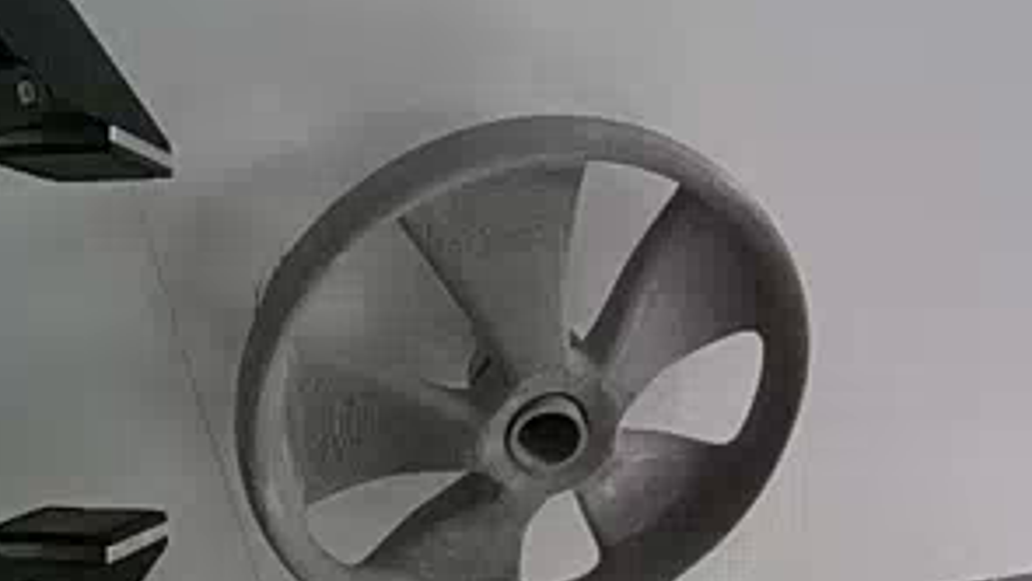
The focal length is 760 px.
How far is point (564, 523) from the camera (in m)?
0.537
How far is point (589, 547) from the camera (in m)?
0.549
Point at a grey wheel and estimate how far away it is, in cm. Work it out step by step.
Location: (529, 456)
Edges: (242, 467), (798, 288)
Apparent span = √((798 − 242)² + (467 − 288)²) = 584 px
Actual span ≈ 26.2 cm
Depth = focal length × actual span / apparent span = 760 × 26.2 / 584 = 34.1 cm
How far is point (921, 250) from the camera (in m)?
0.468
